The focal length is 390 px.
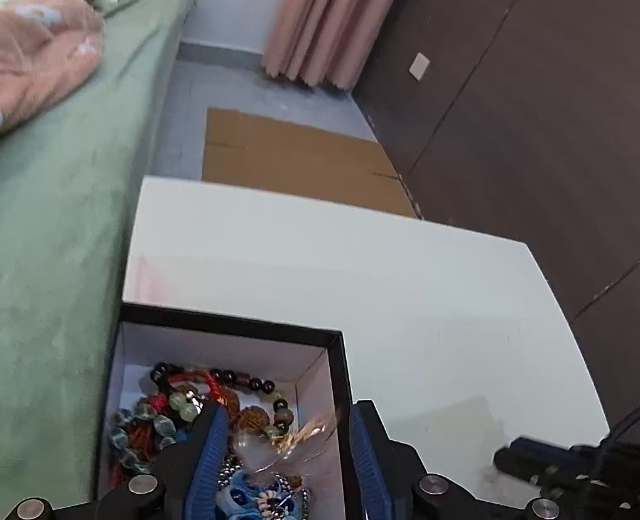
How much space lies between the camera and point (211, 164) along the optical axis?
1035 mm

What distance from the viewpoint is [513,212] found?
0.868m

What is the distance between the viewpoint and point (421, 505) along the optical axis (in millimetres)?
64

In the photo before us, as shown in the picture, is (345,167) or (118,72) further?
(345,167)

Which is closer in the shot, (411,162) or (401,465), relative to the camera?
(401,465)

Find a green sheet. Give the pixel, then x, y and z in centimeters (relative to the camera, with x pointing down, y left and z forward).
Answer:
[31,250], at (-1.3, 19.0, 20.6)

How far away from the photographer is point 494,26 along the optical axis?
91.1 cm

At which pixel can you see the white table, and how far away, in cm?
[408,282], 31.4 cm

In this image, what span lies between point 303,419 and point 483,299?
23.0 centimetres

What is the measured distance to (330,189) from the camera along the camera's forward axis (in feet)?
3.768

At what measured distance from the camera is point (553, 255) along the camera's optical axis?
747mm

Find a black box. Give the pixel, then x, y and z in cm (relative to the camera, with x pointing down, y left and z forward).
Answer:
(339,370), at (5.0, -0.9, 17.1)

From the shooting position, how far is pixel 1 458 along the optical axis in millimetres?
122

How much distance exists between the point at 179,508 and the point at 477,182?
1073mm

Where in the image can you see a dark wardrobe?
(596,93)

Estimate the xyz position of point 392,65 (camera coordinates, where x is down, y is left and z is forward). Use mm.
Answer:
(-795, -305, 1415)

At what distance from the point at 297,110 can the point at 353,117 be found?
0.270 meters

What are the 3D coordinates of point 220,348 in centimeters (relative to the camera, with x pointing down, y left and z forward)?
(4.0, 4.6, 17.0)

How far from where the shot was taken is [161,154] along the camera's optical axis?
99.4cm

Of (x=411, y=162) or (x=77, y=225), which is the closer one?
(x=77, y=225)

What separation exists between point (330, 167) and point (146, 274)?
3.477 feet
